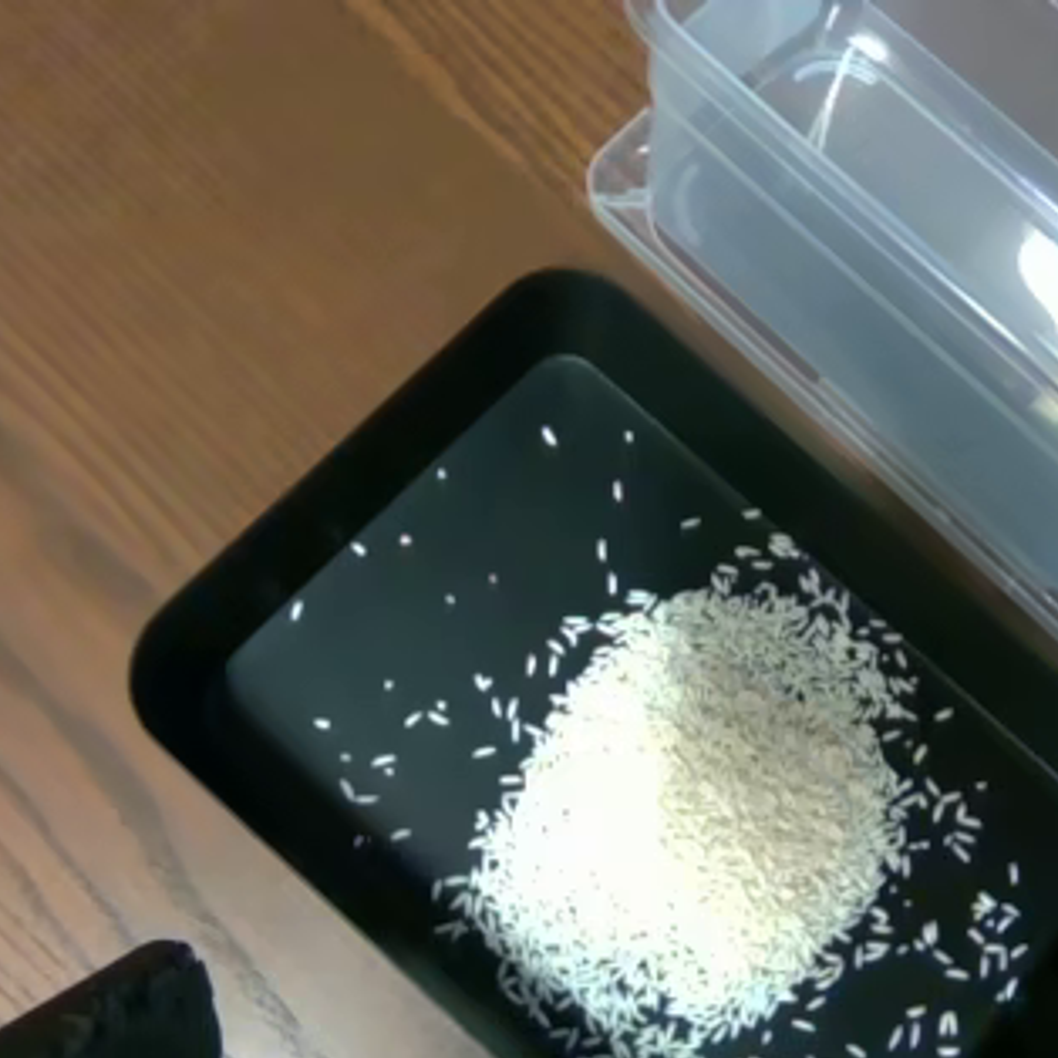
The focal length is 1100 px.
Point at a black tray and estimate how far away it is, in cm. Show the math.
Position in the image: (247, 675)
Opposite edges: (466, 1022), (898, 540)
Size in the image = √((898 − 466)² + (1022 − 540)²) = 647 px
Real size ≈ 19.9 cm
Depth = focal length × real size / size in the image = 1100 × 19.9 / 647 = 33.8 cm
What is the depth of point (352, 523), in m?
0.34
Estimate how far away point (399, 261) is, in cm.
37.4
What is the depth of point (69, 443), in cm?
34.6
